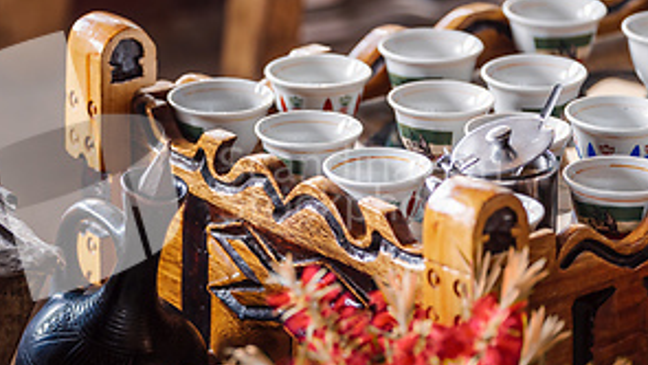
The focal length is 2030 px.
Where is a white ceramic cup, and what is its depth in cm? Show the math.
Position in the image: (317, 82)
Endpoints: (264, 75), (365, 84)
Size in the image = √((365 - 264)² + (84 - 75)²) = 101 px
True size ≈ 7.5 cm
Distance from the camera = focal length × true size / size in the image = 2030 × 7.5 / 101 = 150.7 cm
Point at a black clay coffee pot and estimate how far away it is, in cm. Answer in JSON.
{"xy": [106, 337], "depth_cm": 132.6}
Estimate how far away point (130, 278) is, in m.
1.324
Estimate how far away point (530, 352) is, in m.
1.076
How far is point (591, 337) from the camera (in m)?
1.241
